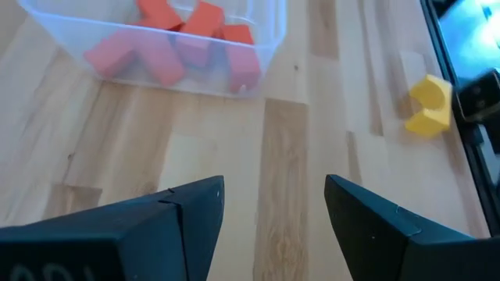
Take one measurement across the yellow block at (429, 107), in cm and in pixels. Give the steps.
Physical size ≈ 6.9 cm
Edges: (425, 136), (434, 76)
Size in the image = sqrt((434 - 425)^2 + (136 - 76)^2) = 61 px
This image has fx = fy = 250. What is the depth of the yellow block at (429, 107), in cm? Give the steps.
Distance from the camera = focal length * physical size / size in the image = 250 * 6.9 / 61 = 28.3 cm
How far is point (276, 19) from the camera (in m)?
0.223
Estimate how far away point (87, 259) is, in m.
0.035
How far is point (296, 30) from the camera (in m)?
0.323
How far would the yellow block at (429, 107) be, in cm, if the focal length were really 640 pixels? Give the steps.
Distance from the camera = focal length * physical size / size in the image = 640 * 6.9 / 61 = 72.4 cm
